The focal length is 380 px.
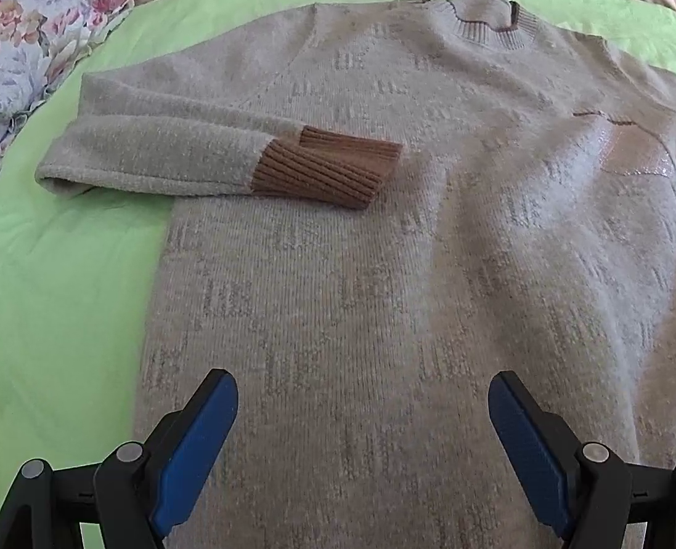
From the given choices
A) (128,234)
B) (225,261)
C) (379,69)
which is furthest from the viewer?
(379,69)

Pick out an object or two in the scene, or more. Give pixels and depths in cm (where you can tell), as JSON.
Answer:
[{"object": "green sheet", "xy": [31, 321]}, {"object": "beige sweater", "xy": [432, 260], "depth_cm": 17.8}]

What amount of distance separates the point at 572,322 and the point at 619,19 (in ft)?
1.80

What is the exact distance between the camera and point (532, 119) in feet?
0.78

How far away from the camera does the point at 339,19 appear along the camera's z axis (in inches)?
12.33

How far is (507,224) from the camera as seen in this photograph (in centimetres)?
17.9

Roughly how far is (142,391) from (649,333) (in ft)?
0.82

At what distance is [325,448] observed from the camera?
0.13m

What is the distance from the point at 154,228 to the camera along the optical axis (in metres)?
0.21

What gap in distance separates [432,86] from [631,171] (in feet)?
0.55

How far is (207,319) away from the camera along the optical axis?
174 mm

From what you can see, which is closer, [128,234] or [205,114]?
[128,234]

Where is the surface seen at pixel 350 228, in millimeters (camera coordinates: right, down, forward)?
(6, -24, 196)

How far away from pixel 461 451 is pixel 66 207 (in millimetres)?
299

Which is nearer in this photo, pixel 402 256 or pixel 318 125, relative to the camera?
pixel 402 256

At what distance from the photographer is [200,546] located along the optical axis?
11.6 cm

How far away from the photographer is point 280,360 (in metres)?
0.16

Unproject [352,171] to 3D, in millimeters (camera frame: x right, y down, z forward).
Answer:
(7, -54, 195)
